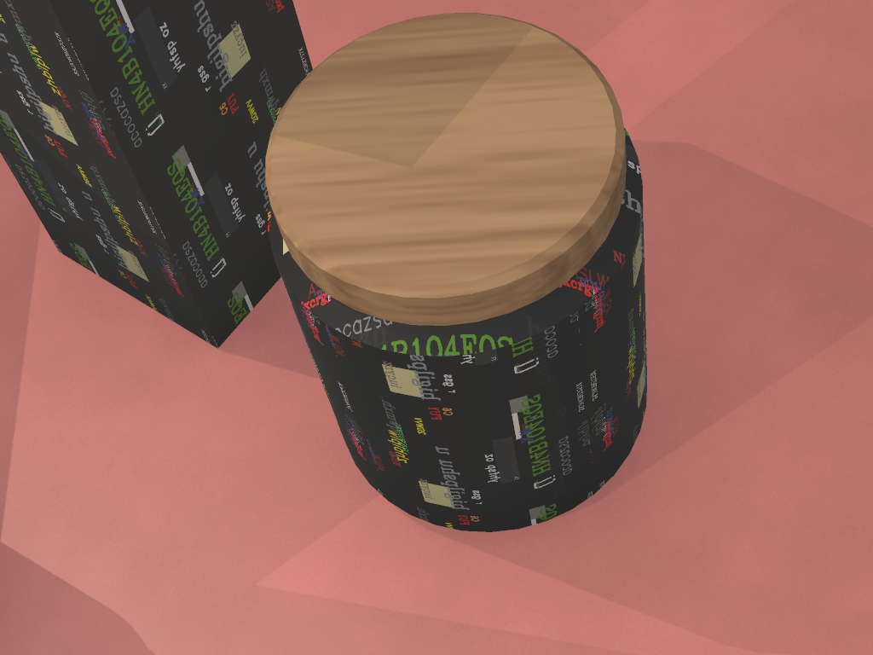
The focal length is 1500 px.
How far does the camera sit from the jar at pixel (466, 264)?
319 mm
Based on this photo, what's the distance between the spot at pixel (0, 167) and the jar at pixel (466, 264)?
250 mm
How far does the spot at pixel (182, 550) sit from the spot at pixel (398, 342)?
127 mm
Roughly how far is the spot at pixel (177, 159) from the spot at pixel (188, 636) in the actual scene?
130 mm
